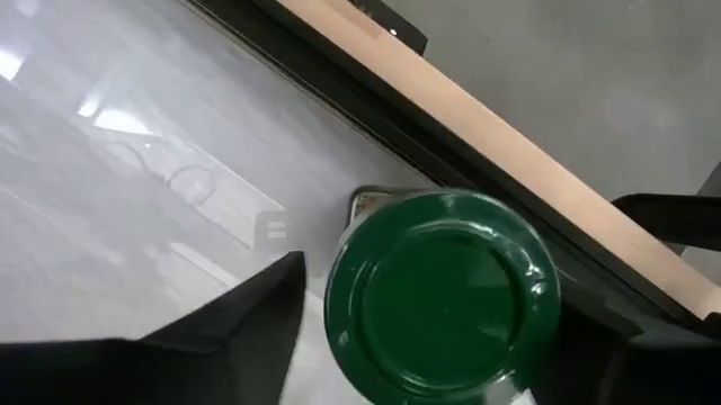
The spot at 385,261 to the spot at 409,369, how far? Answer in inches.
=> 0.8 inches
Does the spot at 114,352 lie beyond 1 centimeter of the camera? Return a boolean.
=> true
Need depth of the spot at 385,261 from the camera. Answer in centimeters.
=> 6.6 centimeters
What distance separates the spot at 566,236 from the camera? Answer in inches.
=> 6.8 inches
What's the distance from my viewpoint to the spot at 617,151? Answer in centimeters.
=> 90.4 centimeters
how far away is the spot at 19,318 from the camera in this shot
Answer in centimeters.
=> 17.1 centimeters
